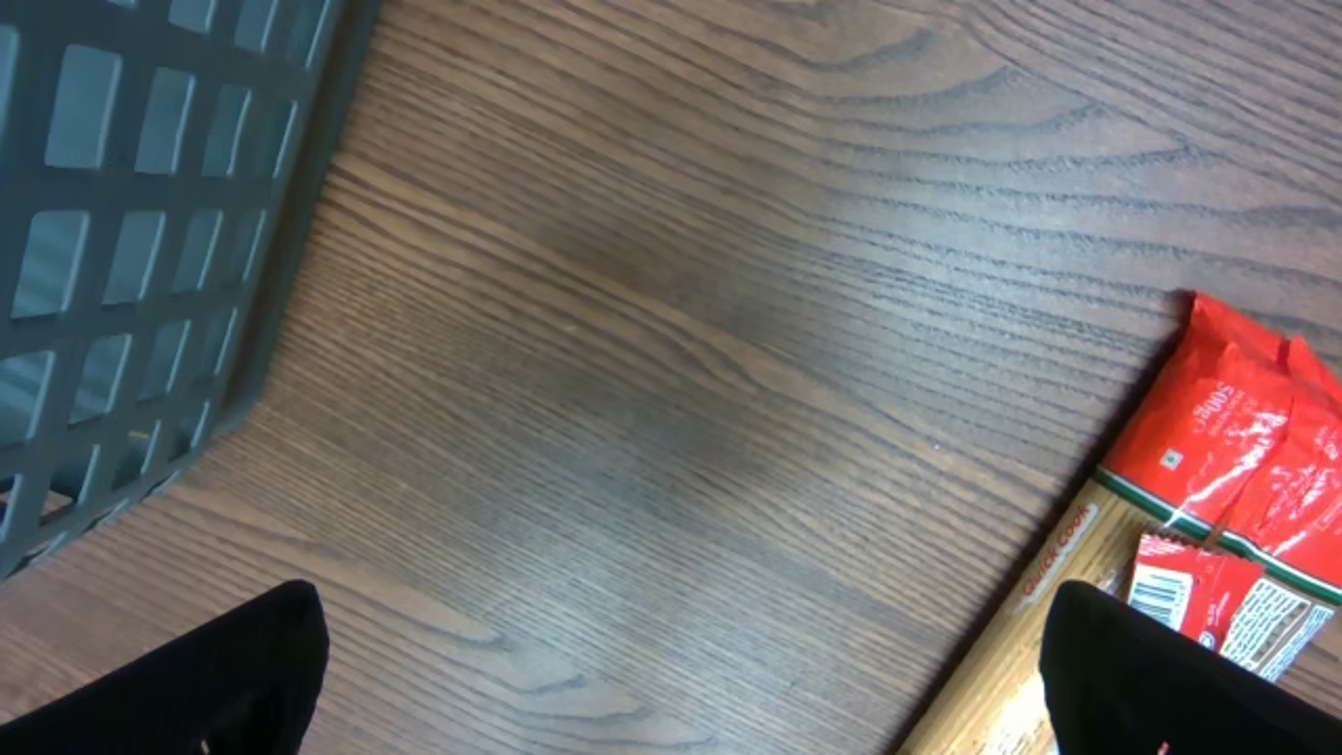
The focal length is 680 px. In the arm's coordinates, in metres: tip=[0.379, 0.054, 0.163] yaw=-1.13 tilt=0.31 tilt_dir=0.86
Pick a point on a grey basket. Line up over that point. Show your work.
Grey basket: at (175, 97)
Spot straight below the gripper: (727, 389)
Offset right in the picture ≈ -0.133 m
Offset up in the picture ≈ 0.088 m
Picture right, in the arm's axes = (cos(yaw), sin(yaw)) = (cos(-1.13), sin(-1.13)) = (0.427, -0.904)
Picture up, in the arm's axes = (-sin(yaw), cos(yaw)) = (0.904, 0.427)
Move = offset right × picture right + offset up × picture up = -0.133 × (0.427, -0.904) + 0.088 × (0.904, 0.427) = (0.023, 0.158) m
Goal = tip + move = (0.379, 0.054) + (0.023, 0.158) = (0.402, 0.212) m
Length of the move = √(0.023² + 0.158²) = 0.160 m
Lined up before the move (within 0.02 m)? 0.160 ≥ 0.02, so no
